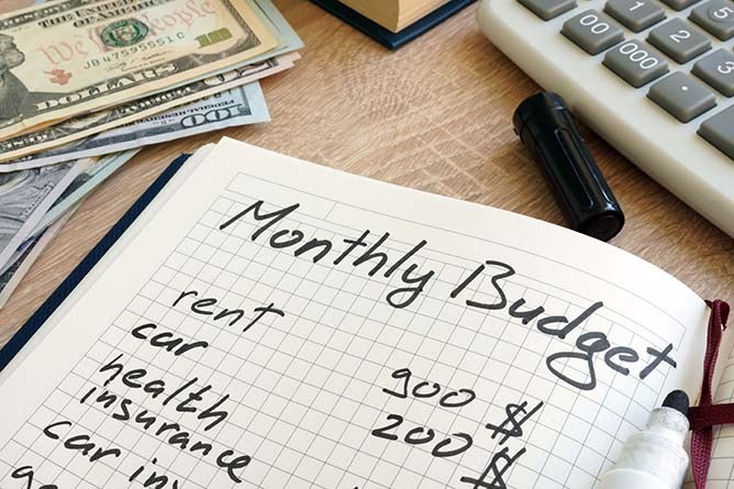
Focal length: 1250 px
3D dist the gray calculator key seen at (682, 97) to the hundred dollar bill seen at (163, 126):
6.2 inches
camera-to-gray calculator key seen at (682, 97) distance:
14.1 inches
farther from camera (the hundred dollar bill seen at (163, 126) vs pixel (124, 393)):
the hundred dollar bill seen at (163, 126)
